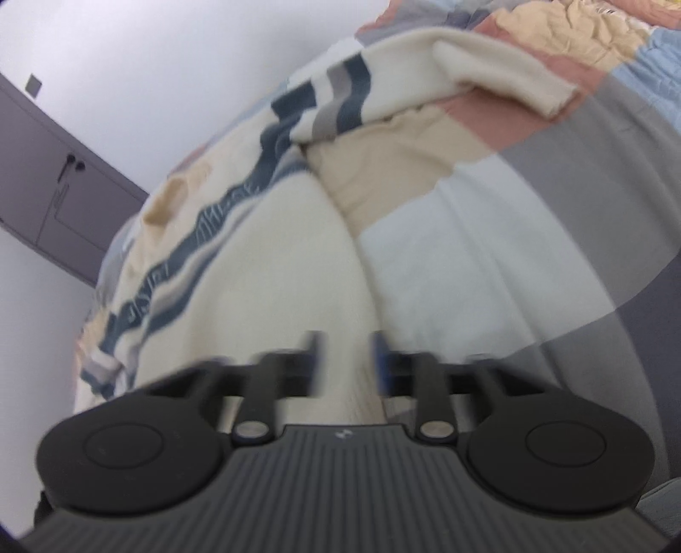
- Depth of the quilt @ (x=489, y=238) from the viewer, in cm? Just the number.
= 20.1
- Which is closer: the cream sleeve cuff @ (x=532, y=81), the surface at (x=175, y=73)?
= cream sleeve cuff @ (x=532, y=81)
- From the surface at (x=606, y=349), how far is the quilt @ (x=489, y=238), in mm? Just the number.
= 109
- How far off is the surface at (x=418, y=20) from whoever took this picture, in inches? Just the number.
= 17.1
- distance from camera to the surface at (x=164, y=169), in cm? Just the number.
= 119.1
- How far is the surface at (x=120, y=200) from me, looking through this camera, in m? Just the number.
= 1.229
